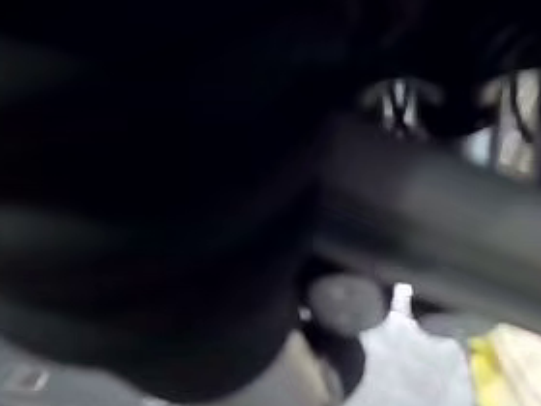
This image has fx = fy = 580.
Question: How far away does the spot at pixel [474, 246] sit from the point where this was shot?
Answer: 2.8 inches

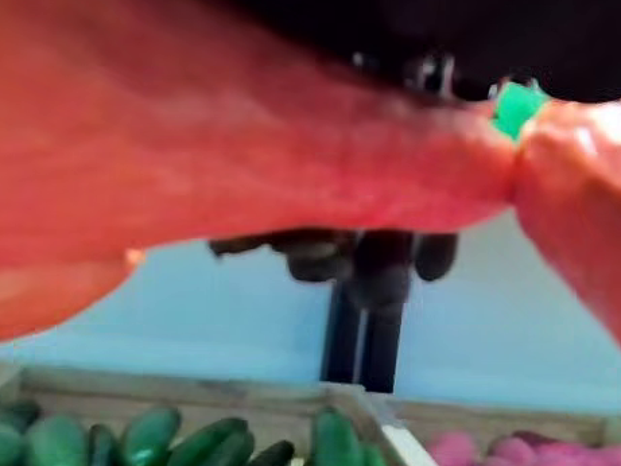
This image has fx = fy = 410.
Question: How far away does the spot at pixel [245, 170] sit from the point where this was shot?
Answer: 3.9 inches

